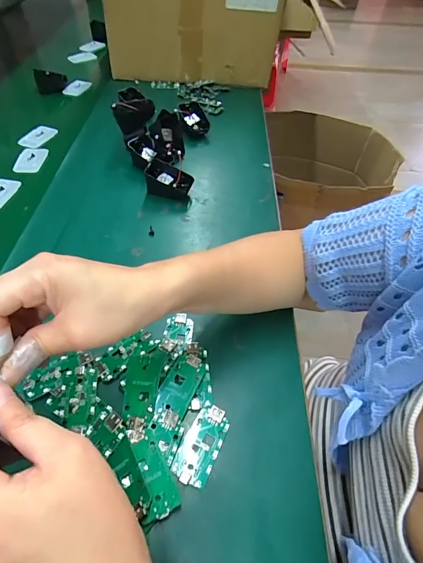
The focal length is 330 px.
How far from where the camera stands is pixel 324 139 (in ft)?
3.737

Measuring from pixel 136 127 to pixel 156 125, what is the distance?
0.145 ft

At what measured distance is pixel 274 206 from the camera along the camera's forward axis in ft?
1.670

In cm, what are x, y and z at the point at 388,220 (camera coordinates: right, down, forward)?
(13.1, -4.6, 25.6)

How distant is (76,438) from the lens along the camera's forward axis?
16.4cm

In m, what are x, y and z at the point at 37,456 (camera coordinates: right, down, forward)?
(-0.080, 0.080, 0.151)

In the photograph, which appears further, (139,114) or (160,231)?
(139,114)

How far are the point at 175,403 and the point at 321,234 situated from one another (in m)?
0.201

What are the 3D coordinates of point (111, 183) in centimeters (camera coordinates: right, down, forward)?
(-16.7, -16.4, 54.3)

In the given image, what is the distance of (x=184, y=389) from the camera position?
31.2cm

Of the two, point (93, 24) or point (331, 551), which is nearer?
point (331, 551)

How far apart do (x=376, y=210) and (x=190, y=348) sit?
0.211 m

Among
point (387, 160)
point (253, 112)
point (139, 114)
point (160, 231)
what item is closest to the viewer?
point (160, 231)

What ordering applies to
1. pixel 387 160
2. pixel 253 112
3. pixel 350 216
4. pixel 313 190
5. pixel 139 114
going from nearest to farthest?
pixel 350 216 < pixel 139 114 < pixel 253 112 < pixel 313 190 < pixel 387 160

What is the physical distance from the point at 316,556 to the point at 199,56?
90.3 centimetres

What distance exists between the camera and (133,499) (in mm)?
243

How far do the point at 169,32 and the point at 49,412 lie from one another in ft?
2.418

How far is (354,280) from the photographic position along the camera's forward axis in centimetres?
28.9

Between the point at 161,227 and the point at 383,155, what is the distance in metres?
1.013

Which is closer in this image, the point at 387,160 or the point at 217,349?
the point at 217,349

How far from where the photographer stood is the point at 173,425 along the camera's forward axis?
11.39 inches

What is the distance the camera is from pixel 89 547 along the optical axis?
138 mm

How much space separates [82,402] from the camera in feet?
0.980
